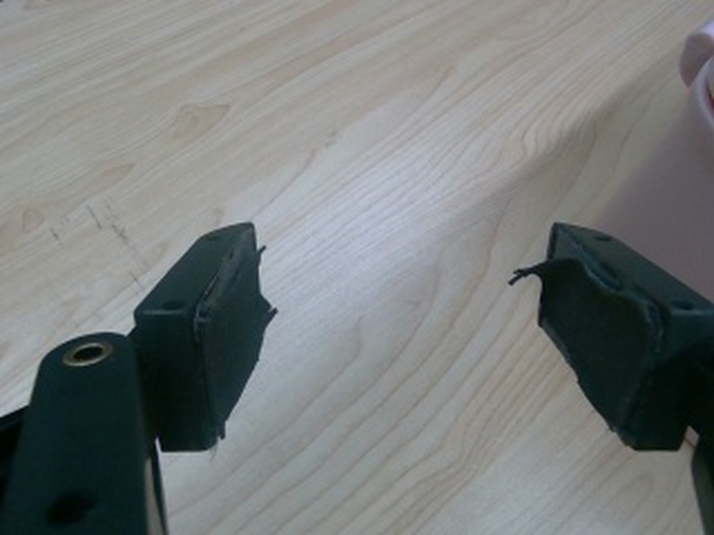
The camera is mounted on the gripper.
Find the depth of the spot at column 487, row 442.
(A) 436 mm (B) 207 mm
(B) 207 mm
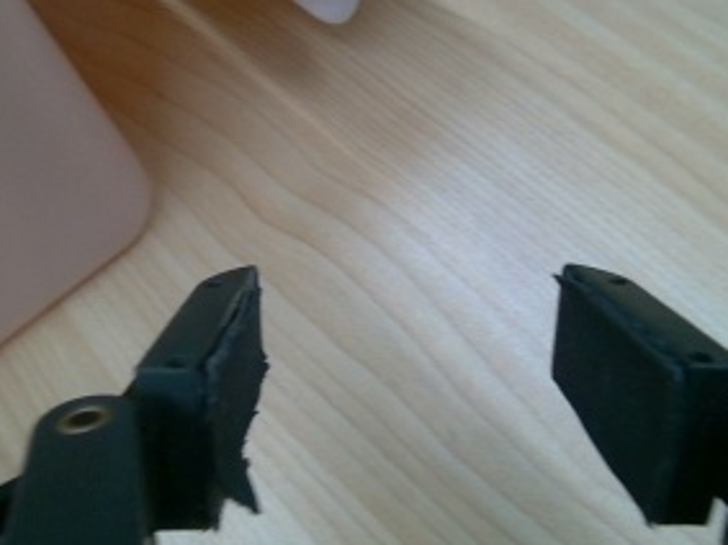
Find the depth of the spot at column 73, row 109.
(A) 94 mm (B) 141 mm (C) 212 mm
(B) 141 mm
